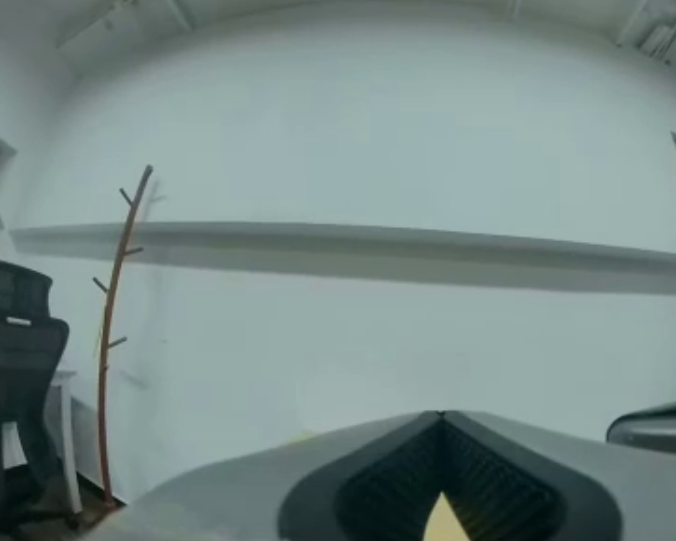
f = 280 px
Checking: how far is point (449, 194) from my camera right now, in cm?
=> 89.2 cm
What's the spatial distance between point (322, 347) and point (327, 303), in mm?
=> 162 mm
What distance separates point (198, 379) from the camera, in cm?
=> 112.1 cm
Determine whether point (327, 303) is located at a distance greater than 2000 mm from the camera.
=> no
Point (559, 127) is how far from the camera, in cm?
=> 85.9 cm
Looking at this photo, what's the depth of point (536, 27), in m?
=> 1.062 m
